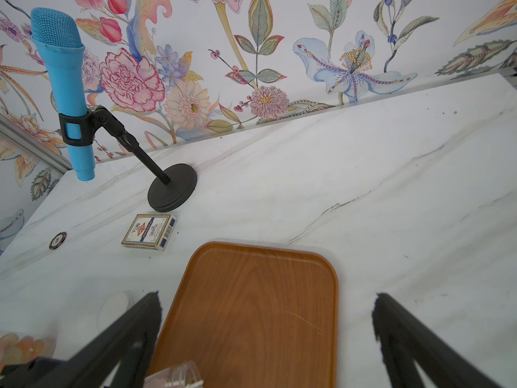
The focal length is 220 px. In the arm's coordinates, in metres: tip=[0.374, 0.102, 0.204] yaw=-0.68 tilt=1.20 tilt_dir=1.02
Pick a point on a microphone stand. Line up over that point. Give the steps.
Microphone stand: pixel (174, 185)
Where the gripper would land: (323, 356)
Error right in the picture: about -0.265 m
Error up in the picture: about 0.275 m
Picture right, in the arm's axes = (cos(yaw), sin(yaw)) = (cos(-0.68), sin(-0.68)) = (0.778, -0.629)
Picture up, in the arm's axes = (-sin(yaw), cos(yaw)) = (0.629, 0.778)
Move = error right * picture right + error up * picture up = -0.265 * (0.778, -0.629) + 0.275 * (0.629, 0.778) = (-0.033, 0.381) m
New position = tip + move = (0.374, 0.102) + (-0.033, 0.381) = (0.341, 0.483) m
Length of the move = sqrt((-0.033)^2 + 0.381^2) = 0.382 m
Lined up to begin with (within 0.02 m)? 0.382 >= 0.02, so no
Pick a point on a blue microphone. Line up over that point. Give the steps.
Blue microphone: pixel (55, 30)
Where the gripper would land: (323, 356)
Error right in the picture: about -0.231 m
Error up in the picture: about 0.268 m
Picture right, in the arm's axes = (cos(yaw), sin(yaw)) = (cos(-0.68), sin(-0.68)) = (0.778, -0.629)
Picture up, in the arm's axes = (-sin(yaw), cos(yaw)) = (0.629, 0.778)
Move = error right * picture right + error up * picture up = -0.231 * (0.778, -0.629) + 0.268 * (0.629, 0.778) = (-0.011, 0.354) m
New position = tip + move = (0.374, 0.102) + (-0.011, 0.354) = (0.363, 0.456) m
Length of the move = sqrt((-0.011)^2 + 0.354^2) = 0.354 m
Lined up to begin with (within 0.02 m)? 0.354 >= 0.02, so no
